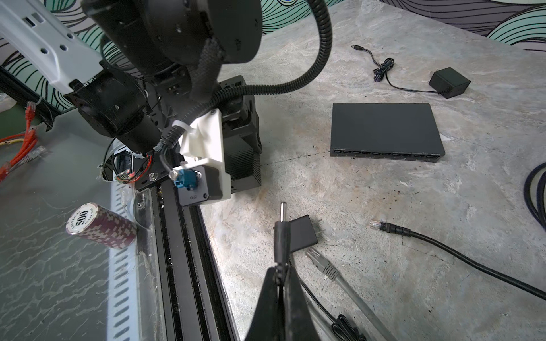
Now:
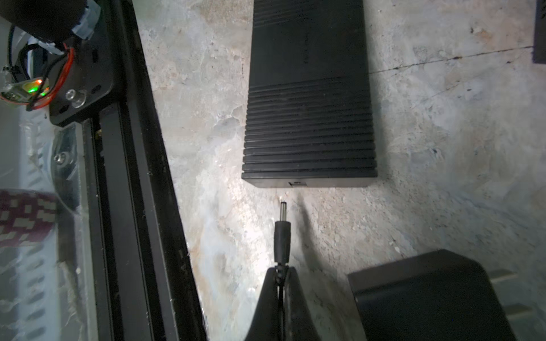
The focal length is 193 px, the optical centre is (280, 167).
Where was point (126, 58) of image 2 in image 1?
[176, 158]
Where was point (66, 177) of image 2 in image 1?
[142, 214]
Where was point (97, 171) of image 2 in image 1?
[159, 209]
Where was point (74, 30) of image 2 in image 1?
[154, 148]
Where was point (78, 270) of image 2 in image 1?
[149, 255]
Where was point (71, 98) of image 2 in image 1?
[151, 177]
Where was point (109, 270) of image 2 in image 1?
[166, 253]
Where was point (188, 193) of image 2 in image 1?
[208, 213]
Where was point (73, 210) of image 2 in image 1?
[147, 228]
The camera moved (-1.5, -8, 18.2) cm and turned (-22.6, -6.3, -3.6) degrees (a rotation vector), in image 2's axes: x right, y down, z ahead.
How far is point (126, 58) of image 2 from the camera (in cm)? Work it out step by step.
In image 1: (176, 158)
Lens distortion: small, but non-square pixels can throw off triangulation
Depth by eye ≈ 17.7 cm
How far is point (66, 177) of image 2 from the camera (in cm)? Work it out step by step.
In image 1: (142, 214)
Lens distortion: small
Without the rotation = (142, 214) rotated by (22.6, 6.3, 3.6) degrees = (173, 129)
Parallax in x = 173 − 66 = 107 px
Pixels from centre = 173 − 280 = -107 px
Depth = (focal length × move right − pixels from centre × move ahead) ÷ parallax = (193 × (-1.5) − (-107) × 18.2) ÷ 107 = (-289.5 − (-1947.4)) ÷ 107 = 1657.9 ÷ 107 = 15.5 cm
